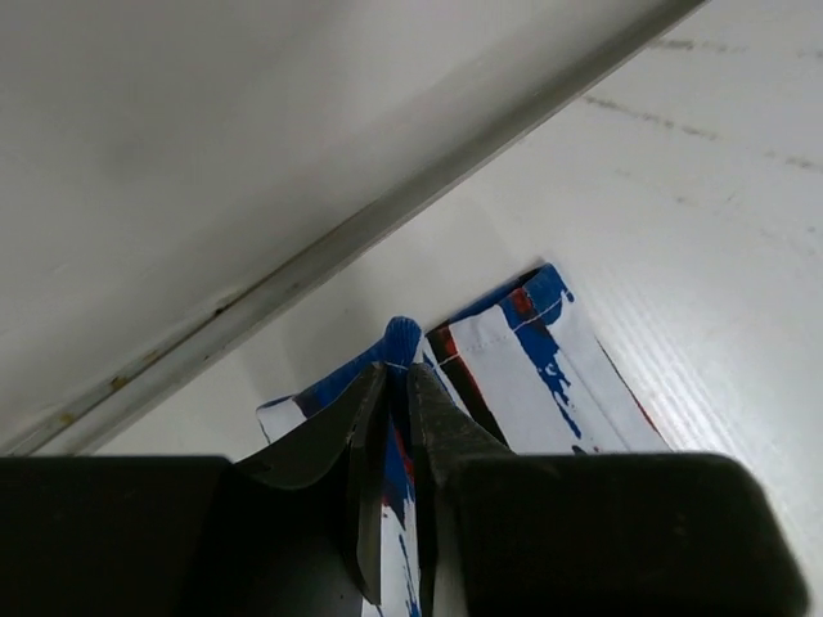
the fabric at column 518, row 359 lateral side relative to the gripper - Right
remaining stroke from the gripper tips to the fabric at column 518, row 359 - 44 millimetres
